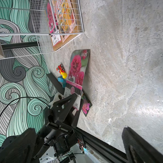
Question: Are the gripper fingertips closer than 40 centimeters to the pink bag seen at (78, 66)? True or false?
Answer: true

